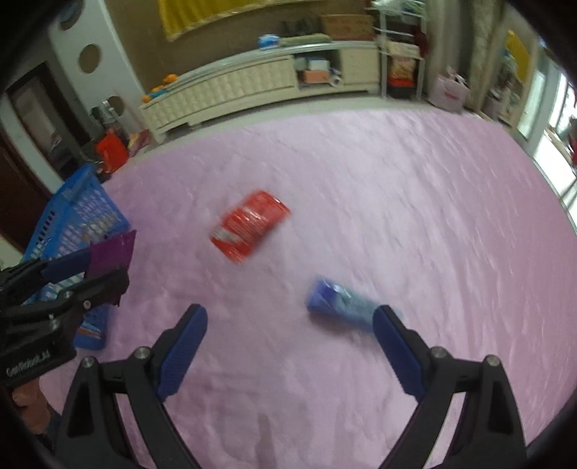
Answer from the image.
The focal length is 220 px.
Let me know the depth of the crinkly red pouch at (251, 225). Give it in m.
Around 0.243 m.

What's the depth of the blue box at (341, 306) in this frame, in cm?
Around 17.0 cm.

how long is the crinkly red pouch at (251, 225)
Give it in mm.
Around 90 mm.

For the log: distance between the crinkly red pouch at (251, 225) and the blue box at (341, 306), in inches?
Around 5.2 in.

